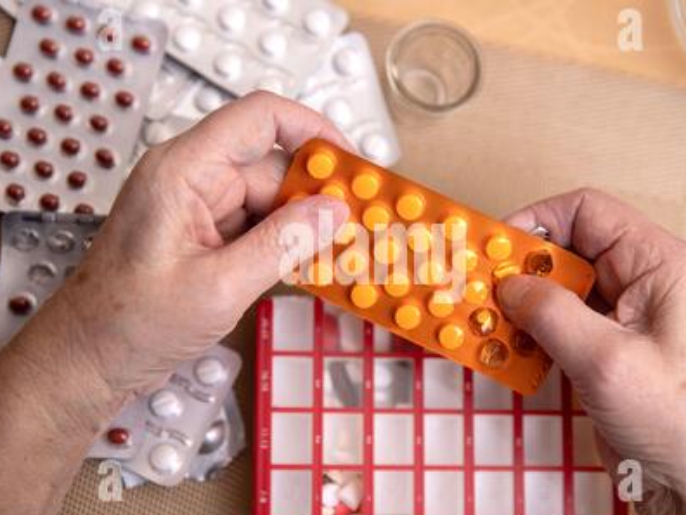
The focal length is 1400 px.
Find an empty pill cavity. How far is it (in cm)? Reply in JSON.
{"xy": [291, 439], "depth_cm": 74.9}
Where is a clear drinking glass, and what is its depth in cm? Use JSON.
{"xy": [433, 68], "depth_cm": 82.0}
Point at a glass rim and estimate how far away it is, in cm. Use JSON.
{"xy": [454, 33], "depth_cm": 81.2}
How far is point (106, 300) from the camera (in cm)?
67.3
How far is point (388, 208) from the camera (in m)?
0.712
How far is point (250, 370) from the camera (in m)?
0.777
